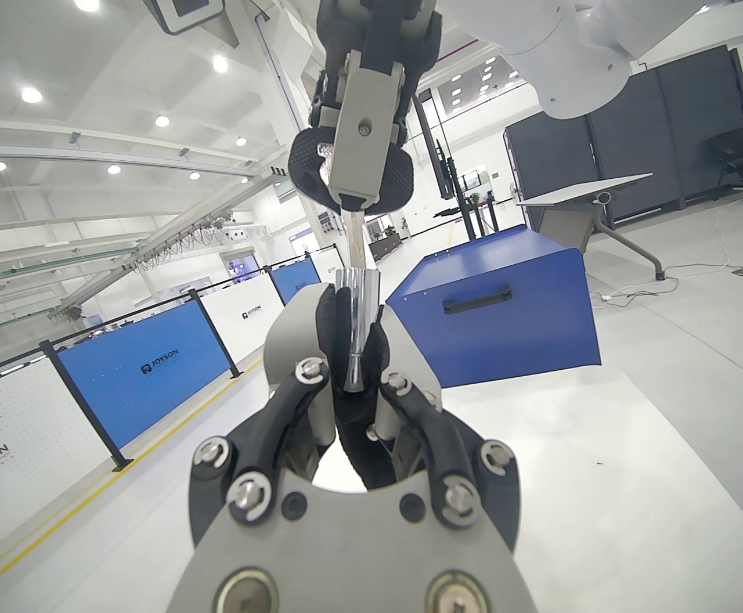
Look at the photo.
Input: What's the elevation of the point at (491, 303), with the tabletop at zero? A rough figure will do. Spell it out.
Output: fifteen centimetres
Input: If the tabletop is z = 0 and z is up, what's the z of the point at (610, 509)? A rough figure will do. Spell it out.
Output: zero centimetres
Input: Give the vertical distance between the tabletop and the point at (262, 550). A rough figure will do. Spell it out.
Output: thirty-one centimetres
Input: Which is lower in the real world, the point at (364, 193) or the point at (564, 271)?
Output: the point at (564, 271)
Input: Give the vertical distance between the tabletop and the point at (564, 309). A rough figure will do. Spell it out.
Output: ten centimetres
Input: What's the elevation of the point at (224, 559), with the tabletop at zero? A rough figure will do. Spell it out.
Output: thirty-one centimetres
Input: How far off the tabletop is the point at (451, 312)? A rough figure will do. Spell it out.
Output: fifteen centimetres
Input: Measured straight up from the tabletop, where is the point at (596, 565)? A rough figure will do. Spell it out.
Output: zero centimetres
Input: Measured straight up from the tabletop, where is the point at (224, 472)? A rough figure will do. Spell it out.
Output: thirty-two centimetres
